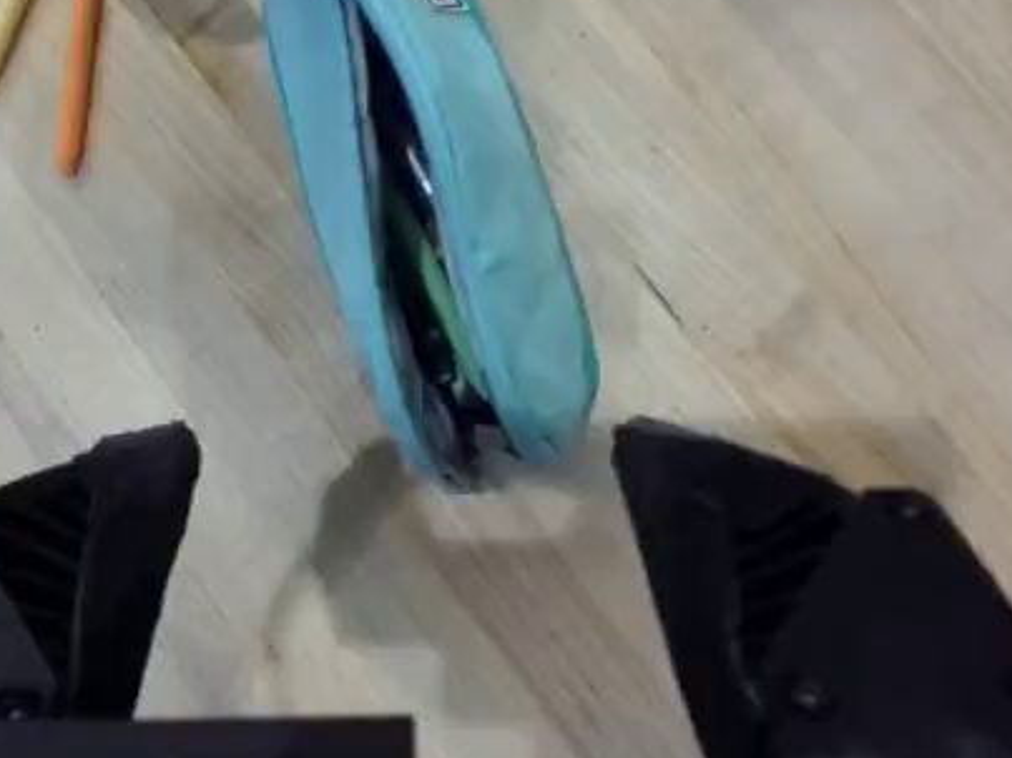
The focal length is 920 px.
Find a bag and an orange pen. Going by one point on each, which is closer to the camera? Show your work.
Bag: pixel (398, 79), depth ≈ 29.6 cm
Orange pen: pixel (69, 156), depth ≈ 39.1 cm
Compare the depths: 29.6 < 39.1
Answer: bag
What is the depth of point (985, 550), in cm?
33.7
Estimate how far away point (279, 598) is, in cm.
37.6
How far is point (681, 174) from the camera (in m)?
0.359
